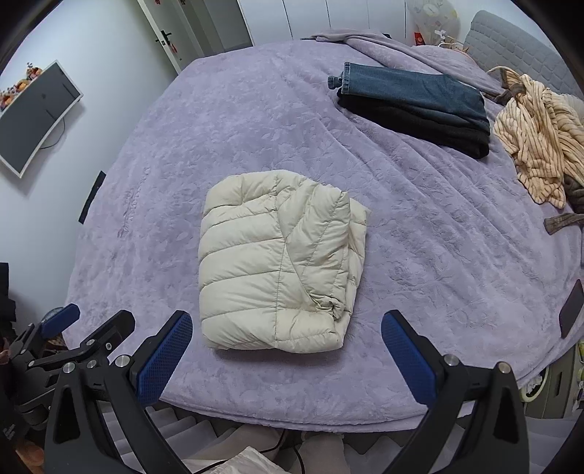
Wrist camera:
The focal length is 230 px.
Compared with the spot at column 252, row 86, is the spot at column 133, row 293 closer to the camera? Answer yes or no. Yes.
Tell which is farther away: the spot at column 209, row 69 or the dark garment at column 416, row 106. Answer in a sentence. When the spot at column 209, row 69 and the dark garment at column 416, row 106 are compared by camera distance, the farther is the spot at column 209, row 69.
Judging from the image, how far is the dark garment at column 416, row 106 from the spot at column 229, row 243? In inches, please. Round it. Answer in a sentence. Going straight from the dark garment at column 416, row 106 to the spot at column 229, row 243 covers 22 inches.
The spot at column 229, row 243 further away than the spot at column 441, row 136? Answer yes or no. No.
